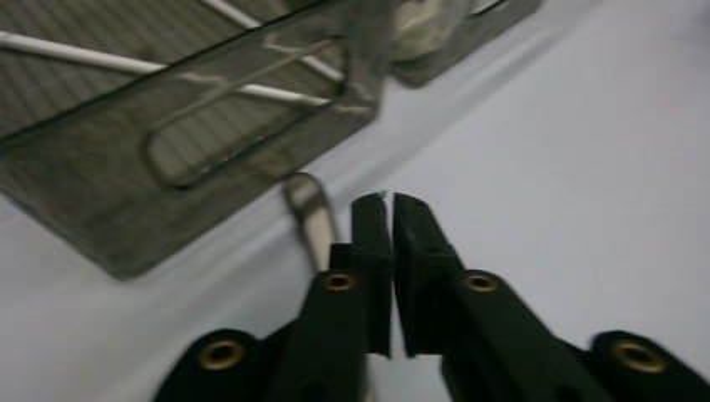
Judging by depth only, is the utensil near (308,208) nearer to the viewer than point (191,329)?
no

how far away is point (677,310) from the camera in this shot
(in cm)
15.2 centimetres.

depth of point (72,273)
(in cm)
Somewhere near 14.9 centimetres.

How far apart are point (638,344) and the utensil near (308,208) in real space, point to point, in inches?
Around 5.1 inches.

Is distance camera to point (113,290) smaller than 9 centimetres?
no

